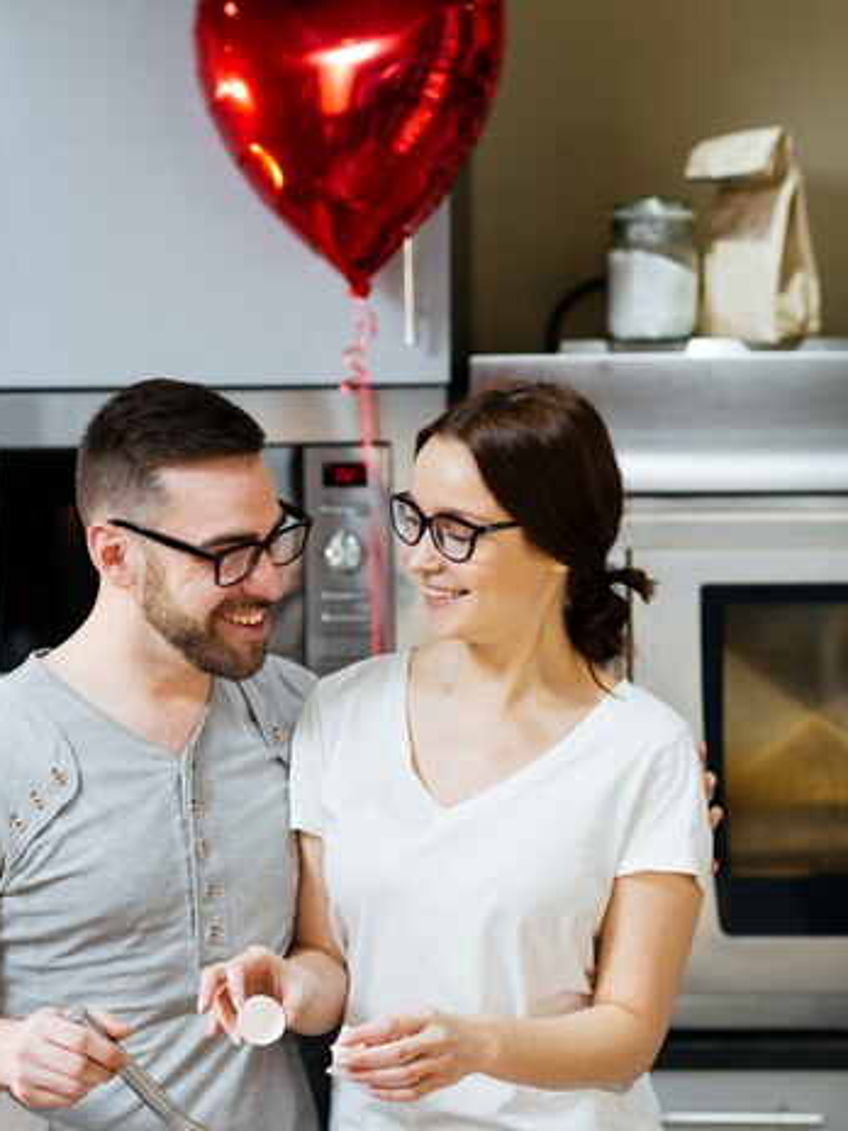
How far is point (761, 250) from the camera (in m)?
4.014
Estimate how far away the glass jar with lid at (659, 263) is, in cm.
403.9
